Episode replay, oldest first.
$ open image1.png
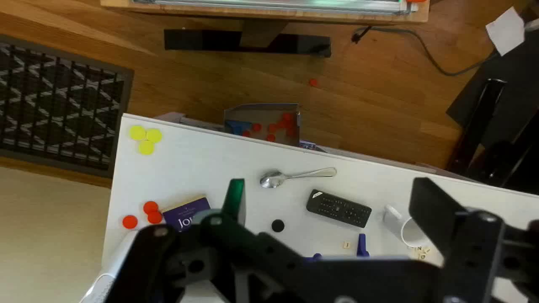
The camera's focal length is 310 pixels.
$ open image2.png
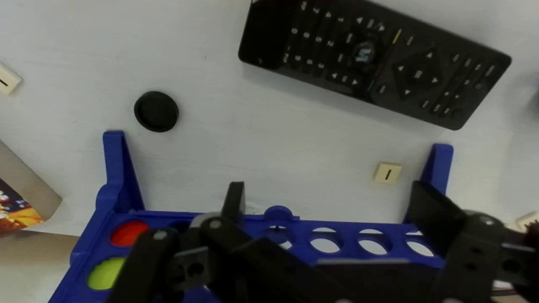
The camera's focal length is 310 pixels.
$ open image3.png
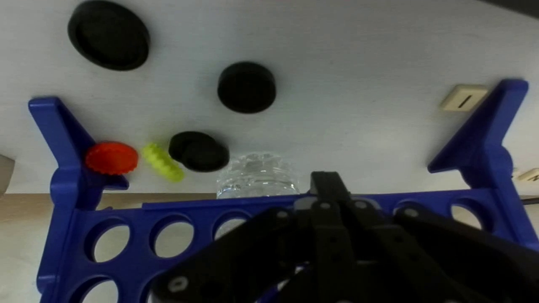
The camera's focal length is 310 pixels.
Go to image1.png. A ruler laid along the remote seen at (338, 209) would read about 15.6 centimetres.
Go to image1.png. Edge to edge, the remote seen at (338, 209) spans 5.4 centimetres.
